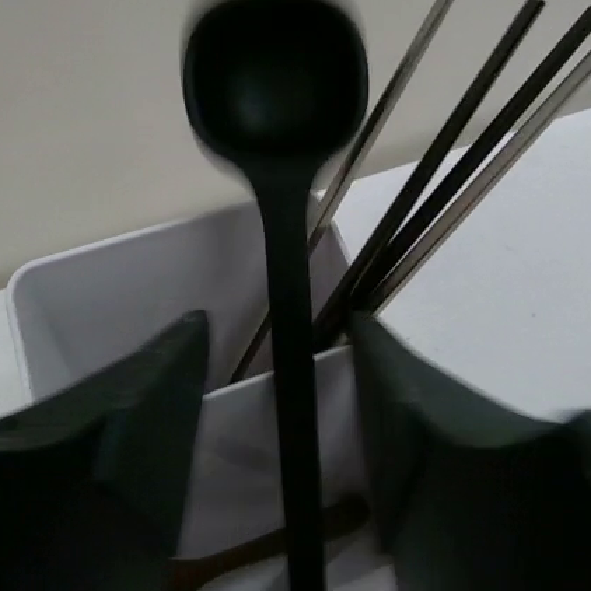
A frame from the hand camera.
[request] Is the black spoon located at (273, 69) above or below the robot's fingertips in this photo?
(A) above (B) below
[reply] A
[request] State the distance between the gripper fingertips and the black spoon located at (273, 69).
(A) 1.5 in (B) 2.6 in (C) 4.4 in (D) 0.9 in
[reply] B
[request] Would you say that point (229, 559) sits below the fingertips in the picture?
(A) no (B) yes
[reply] B
